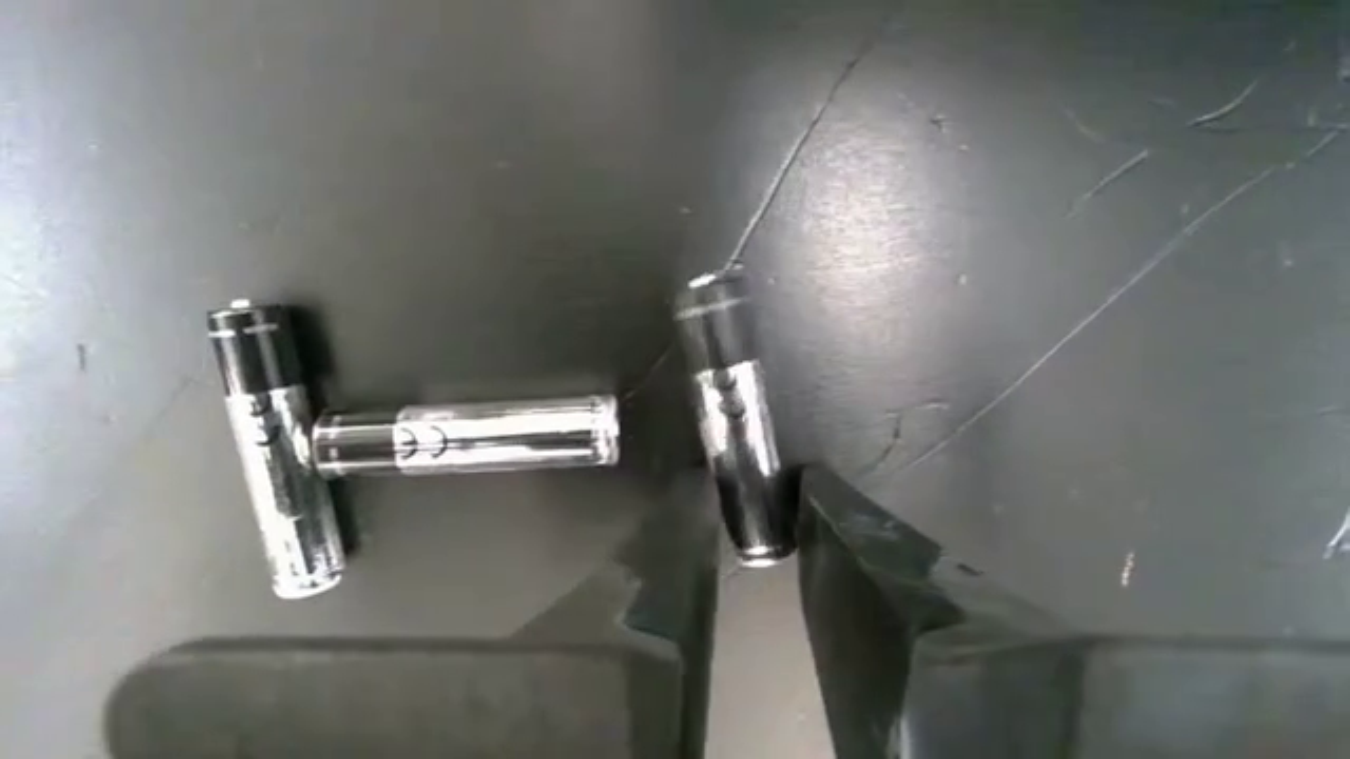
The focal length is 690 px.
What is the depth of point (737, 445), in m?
0.103
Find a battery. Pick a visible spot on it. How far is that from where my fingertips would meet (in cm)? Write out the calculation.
Where the fingertips would meet: at (750, 503), depth ≈ 10.9 cm
Battery: at (249, 334), depth ≈ 9.5 cm
Forward = object depth - fingertip depth = 9.5 - 10.9 = -1.4 cm
Right of the fingertips ≈ -7.1 cm
Down from the fingertips ≈ -2.6 cm
Total distance = sqrt(forward^2 + right^2 + down^2) = sqrt((-1.4)^2 + (-7.1)^2 + (-2.6)^2) = 7.7 cm
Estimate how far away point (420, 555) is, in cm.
10.9
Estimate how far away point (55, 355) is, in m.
0.102
